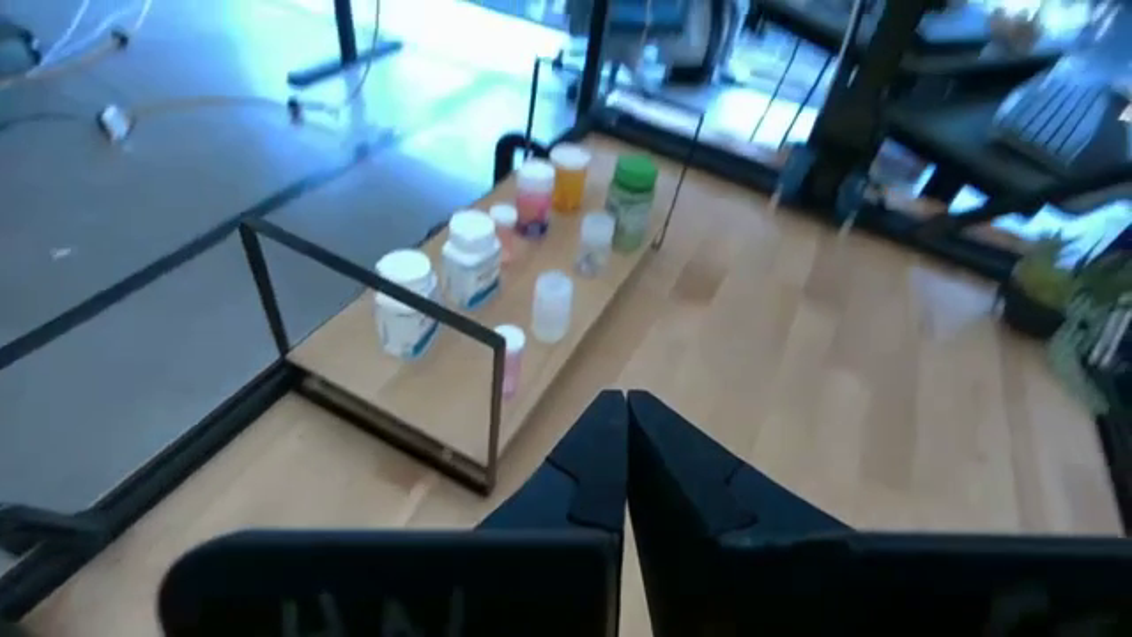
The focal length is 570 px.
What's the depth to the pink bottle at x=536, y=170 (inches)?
Roughly 22.8in.

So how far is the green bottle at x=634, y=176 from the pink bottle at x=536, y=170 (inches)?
Roughly 3.9in.

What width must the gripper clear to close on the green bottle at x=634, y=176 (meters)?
Roughly 0.048m.

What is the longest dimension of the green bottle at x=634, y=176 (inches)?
Roughly 4.2in.

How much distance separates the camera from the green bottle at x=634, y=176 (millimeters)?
Roughly 578mm.

